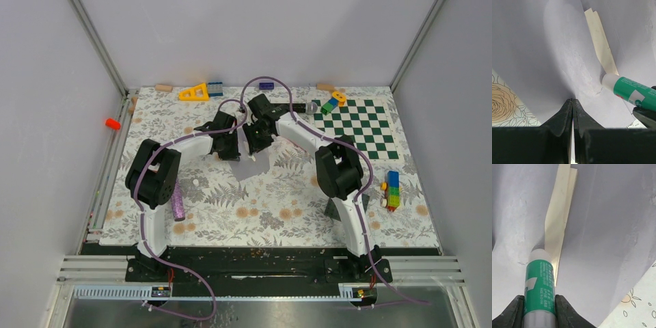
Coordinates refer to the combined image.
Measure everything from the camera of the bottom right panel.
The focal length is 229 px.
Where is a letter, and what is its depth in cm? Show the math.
Pixel: (560, 212)
Opposite edges: (545, 220), (565, 223)
Size in the image = √((565 - 545)² + (223 - 220)²) = 20 px
True size ≈ 1.5 cm
Depth = focal length · true size / size in the image = 229 · 1.5 / 20 = 17.2 cm
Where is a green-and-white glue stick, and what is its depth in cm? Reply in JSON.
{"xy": [539, 285], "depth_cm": 13.7}
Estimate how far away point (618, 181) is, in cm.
14.7
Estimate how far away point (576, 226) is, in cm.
16.4
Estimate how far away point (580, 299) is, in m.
0.188
